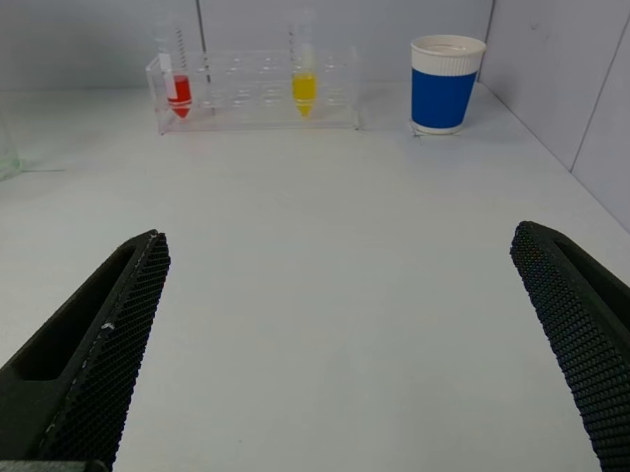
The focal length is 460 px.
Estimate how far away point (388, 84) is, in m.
0.66
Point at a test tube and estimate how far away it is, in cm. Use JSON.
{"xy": [303, 44], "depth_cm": 59.1}
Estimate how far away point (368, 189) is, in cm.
43.0
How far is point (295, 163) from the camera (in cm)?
47.4
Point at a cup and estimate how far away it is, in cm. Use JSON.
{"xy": [447, 55], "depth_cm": 45.9}
